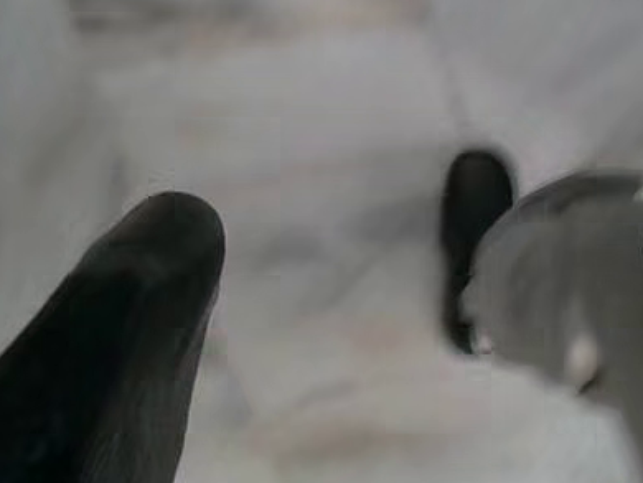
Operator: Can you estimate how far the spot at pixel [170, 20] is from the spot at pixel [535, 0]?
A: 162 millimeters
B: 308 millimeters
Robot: B
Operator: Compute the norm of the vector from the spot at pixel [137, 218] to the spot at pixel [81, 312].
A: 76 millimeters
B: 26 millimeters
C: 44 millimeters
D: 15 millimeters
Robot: B
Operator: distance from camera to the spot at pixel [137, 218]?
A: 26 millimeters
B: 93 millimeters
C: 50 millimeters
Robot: B
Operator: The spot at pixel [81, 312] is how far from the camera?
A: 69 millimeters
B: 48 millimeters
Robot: A
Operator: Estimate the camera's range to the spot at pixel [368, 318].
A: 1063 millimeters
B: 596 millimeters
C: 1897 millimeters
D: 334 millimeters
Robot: B
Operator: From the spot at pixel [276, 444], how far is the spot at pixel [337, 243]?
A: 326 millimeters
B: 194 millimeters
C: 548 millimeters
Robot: B
